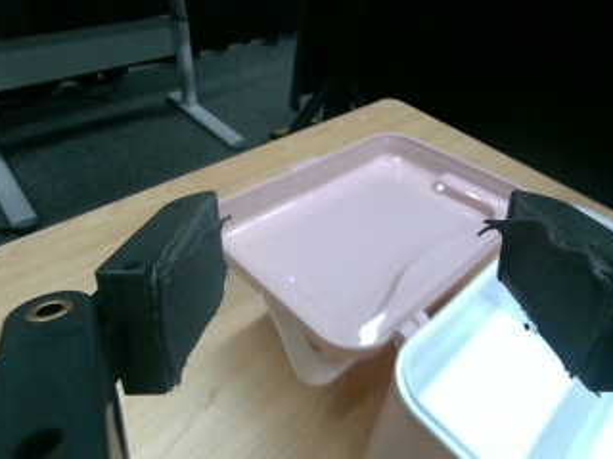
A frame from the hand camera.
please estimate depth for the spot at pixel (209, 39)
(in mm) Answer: Its depth is about 2219 mm.
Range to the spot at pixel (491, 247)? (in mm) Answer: 269 mm, roughly.
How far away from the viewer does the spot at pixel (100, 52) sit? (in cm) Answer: Around 154.0 cm.
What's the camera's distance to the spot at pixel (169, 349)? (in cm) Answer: Maybe 7.7 cm.
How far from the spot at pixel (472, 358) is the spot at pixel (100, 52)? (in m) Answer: 1.711 m
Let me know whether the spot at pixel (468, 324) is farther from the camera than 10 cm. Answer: Yes
